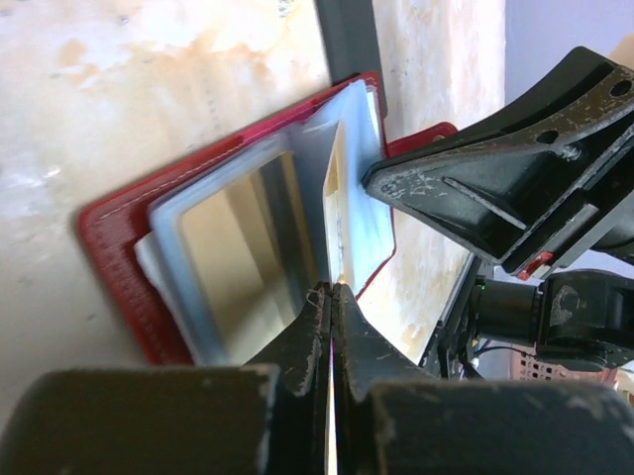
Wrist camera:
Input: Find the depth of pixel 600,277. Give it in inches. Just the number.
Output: 14.5
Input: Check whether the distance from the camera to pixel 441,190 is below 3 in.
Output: no
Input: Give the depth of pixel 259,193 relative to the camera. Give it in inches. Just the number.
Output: 5.4
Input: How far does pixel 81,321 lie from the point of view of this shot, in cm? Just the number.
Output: 10.2
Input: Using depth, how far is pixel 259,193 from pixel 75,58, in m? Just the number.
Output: 0.060
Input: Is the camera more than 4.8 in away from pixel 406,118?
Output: yes
